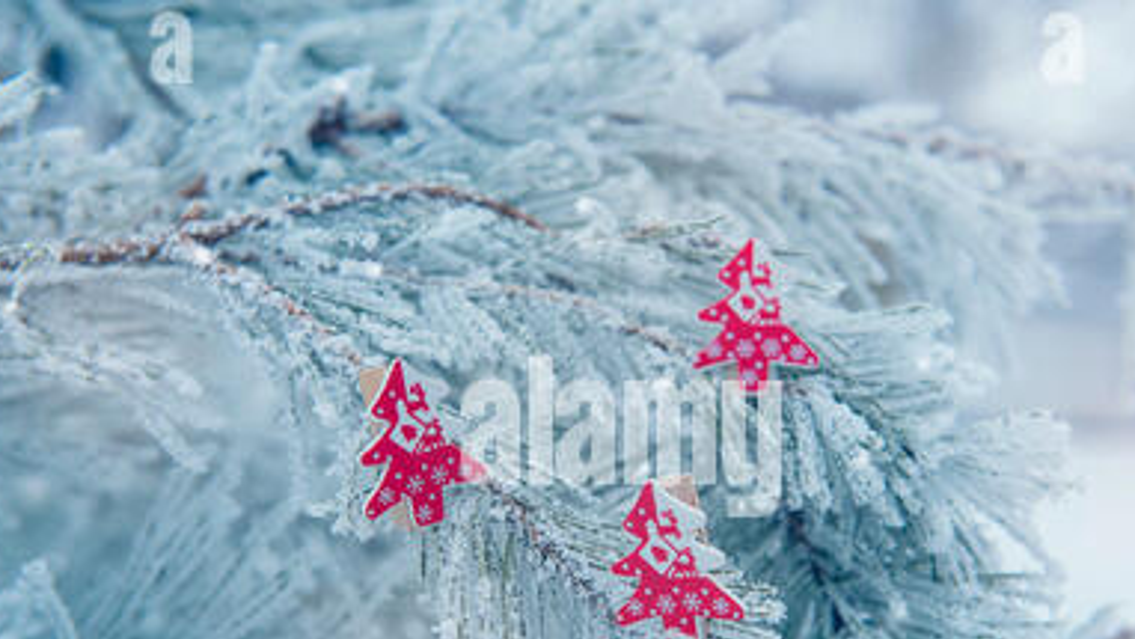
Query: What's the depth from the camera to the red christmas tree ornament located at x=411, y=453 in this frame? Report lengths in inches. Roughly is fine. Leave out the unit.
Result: 11
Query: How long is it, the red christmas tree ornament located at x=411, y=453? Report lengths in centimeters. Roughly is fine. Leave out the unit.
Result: 4
